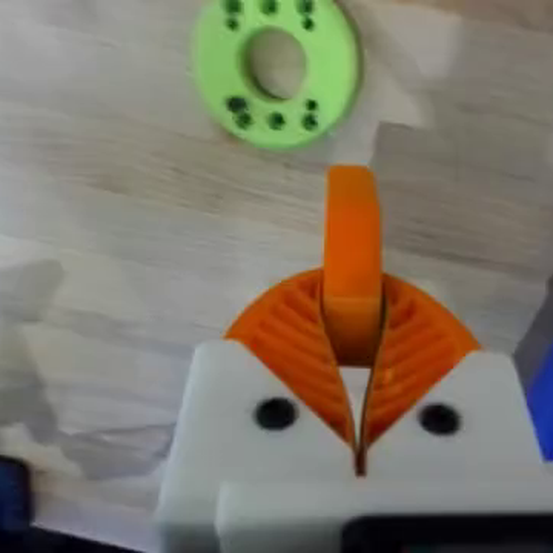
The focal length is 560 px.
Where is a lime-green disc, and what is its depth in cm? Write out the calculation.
Location: (278, 123)
Endpoints: (194, 74), (358, 74)
Size in the image = 358 − 194 = 164 px
Real size ≈ 8.9 cm
Depth = focal length × real size ÷ size in the image = 560 × 8.9 ÷ 164 = 30.4 cm
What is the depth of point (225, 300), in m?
0.379
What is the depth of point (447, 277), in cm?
35.5
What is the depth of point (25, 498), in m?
0.461
